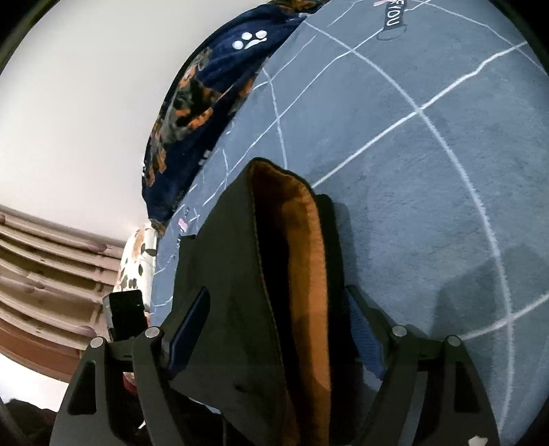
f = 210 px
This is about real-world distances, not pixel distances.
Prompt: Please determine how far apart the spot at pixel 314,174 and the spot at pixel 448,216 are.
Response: 10.7 centimeters

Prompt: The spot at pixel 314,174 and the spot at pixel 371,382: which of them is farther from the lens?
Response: The spot at pixel 314,174

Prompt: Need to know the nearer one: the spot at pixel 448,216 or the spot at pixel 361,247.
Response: The spot at pixel 448,216

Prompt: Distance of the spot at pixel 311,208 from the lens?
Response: 10.9 centimeters

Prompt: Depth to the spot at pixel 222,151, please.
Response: 36.2 centimeters

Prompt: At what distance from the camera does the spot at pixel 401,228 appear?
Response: 9.8 centimeters

